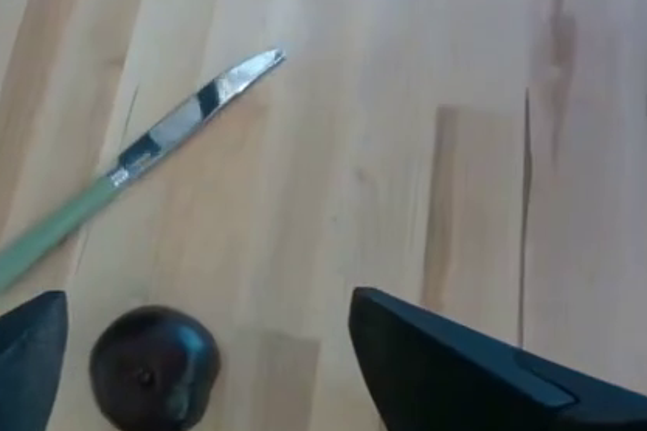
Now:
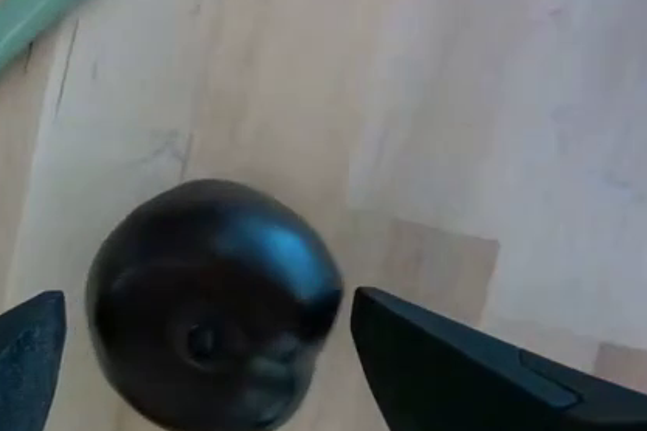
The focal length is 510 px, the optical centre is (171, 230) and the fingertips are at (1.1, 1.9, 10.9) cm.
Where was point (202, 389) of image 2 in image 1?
[145, 402]
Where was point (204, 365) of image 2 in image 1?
[145, 389]
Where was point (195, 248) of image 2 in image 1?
[140, 334]
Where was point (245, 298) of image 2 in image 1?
[169, 353]
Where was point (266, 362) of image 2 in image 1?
[178, 388]
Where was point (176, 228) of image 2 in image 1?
[131, 326]
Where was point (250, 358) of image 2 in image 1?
[170, 386]
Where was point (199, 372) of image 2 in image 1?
[143, 393]
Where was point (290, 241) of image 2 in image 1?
[191, 331]
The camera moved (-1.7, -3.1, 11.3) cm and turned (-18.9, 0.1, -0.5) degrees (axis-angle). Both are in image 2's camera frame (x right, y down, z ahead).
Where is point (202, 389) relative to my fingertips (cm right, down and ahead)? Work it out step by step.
Same point in image 1: (145, 402)
Lens distortion: small
Corrected for the turn = (145, 402) rotated by (18.9, -0.1, 0.5) degrees = (145, 227)
Disparity in y = 227 - 389 = -162 px
Pixels from centre = 227 - 230 = -3 px
Depth = (focal length · move down - pixels from centre · move ahead) / disparity = (510 · (-3.1) - (-3) · 11.3) / (-162) = (-1581 - (-33.9)) / (-162) = -1547.1 / (-162) = 9.5 cm
Right of the camera = (x - centre x) · depth / focal length = (202 - 171) · 9.5 / 510 = 0.6 cm
Down from the camera = (y - centre y) · depth / focal length = (389 - 230) · 9.5 / 510 = 3.0 cm
Offset = (right, down, depth) - fingertips = (0.6, 3.0, 9.5) - (1.1, 1.9, 10.9) = (-0.5, 1.1, -1.4) cm
Between the fingers? yes
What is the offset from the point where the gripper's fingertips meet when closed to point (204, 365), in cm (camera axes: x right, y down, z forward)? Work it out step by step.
Same point in image 1: (145, 389)
Lens distortion: small
Corrected for the turn = (145, 389) rotated by (18.9, -0.1, 0.5) degrees = (145, 216)
Disparity in y = 216 - 365 = -149 px
Pixels from centre = 216 - 230 = -14 px
Depth = (focal length · move down - pixels from centre · move ahead) / disparity = (510 · (-3.1) - (-14) · 11.3) / (-149) = (-1581 - (-158.2)) / (-149) = -1422.8 / (-149) = 9.5 cm
Right of the camera = (x - centre x) · depth / focal length = (204 - 171) · 9.5 / 510 = 0.6 cm
Down from the camera = (y - centre y) · depth / focal length = (365 - 230) · 9.5 / 510 = 2.5 cm
Offset = (right, down, depth) - fingertips = (0.6, 2.5, 9.5) - (1.1, 1.9, 10.9) = (-0.5, 0.6, -1.4) cm
Between the fingers? yes
